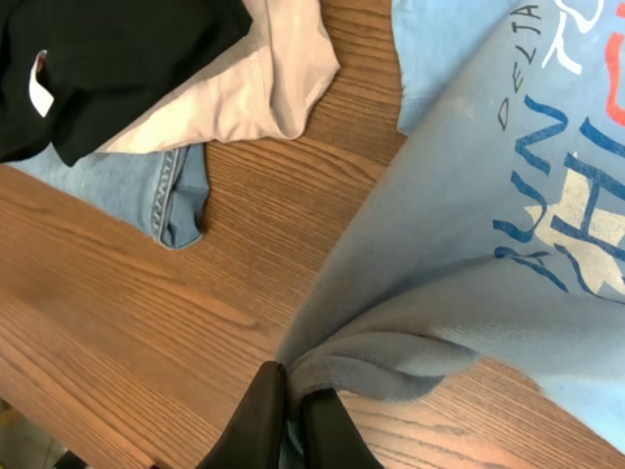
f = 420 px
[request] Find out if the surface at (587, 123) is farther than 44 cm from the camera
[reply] no
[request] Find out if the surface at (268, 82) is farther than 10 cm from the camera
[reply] yes
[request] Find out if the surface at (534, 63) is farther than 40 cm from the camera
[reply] no
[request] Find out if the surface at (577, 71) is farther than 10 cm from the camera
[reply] yes
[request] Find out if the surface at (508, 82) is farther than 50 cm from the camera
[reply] no
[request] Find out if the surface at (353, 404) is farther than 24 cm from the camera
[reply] yes
